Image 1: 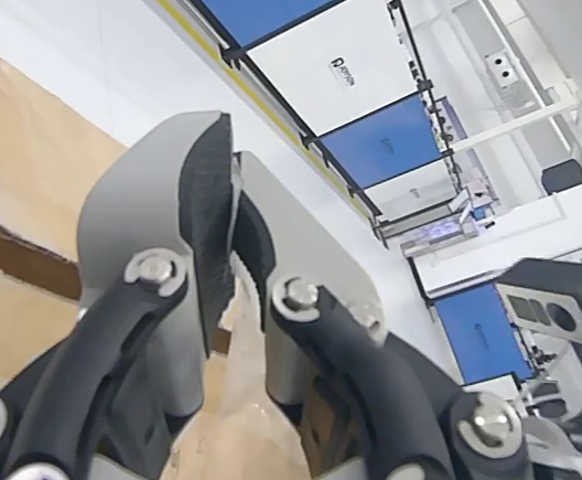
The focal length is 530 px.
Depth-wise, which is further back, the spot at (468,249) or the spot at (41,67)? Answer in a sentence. Out of the spot at (468,249) and the spot at (41,67), the one further from the camera is the spot at (468,249).
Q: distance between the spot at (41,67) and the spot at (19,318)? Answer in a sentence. The segment joining the spot at (41,67) and the spot at (19,318) has a length of 1.59 meters.
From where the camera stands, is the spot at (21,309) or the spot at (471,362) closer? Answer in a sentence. Of the two, the spot at (21,309) and the spot at (471,362), the one nearest the camera is the spot at (21,309).
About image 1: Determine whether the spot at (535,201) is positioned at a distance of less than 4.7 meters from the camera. no
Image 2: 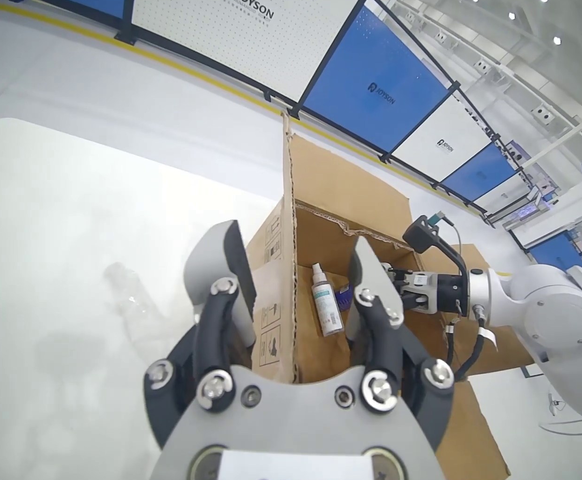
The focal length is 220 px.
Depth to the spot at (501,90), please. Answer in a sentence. The camera sees the spot at (501,90) at a depth of 3.98 meters.
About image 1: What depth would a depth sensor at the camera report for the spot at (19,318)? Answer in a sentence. The depth of the spot at (19,318) is 0.16 meters.
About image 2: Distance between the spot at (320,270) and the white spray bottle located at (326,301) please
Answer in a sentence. The spot at (320,270) and the white spray bottle located at (326,301) sit about 0.07 meters from each other.
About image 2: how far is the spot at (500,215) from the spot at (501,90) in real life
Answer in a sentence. The Euclidean distance from the spot at (501,90) to the spot at (500,215) measures 2.74 meters.
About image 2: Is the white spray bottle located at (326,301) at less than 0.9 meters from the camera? yes
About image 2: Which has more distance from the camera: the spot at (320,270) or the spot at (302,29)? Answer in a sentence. Of the spot at (302,29) and the spot at (320,270), the one sitting further away is the spot at (302,29).
